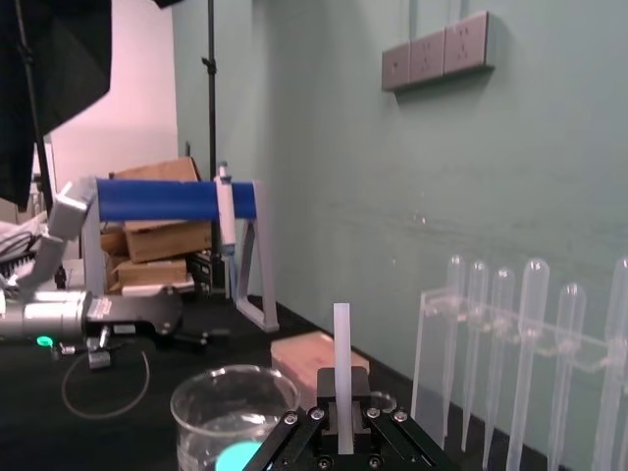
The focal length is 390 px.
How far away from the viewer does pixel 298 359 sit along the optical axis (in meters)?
0.490

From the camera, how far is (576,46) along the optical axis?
57.1cm

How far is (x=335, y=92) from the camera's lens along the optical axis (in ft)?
3.493

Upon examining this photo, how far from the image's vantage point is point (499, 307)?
27.6 cm

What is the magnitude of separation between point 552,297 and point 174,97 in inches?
94.91

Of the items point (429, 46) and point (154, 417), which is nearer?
point (154, 417)

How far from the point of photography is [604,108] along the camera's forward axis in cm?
54.8

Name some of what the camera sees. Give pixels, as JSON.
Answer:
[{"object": "rod", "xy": [341, 364]}]

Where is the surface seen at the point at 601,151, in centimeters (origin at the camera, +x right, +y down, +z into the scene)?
(41.1, -13.1, 55.5)

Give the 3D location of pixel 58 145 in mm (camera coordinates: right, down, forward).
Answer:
(-1446, -536, 2133)

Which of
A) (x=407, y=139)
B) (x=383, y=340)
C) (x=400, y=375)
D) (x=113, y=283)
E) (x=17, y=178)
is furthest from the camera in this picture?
(x=113, y=283)

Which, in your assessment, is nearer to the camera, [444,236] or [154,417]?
[154,417]

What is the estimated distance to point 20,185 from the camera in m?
1.136

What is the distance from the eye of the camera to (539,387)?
629mm

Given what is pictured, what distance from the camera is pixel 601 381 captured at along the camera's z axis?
0.566 m

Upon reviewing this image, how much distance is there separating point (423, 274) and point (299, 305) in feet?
1.890

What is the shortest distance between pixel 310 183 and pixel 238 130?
61.0cm

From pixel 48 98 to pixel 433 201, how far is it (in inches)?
42.86
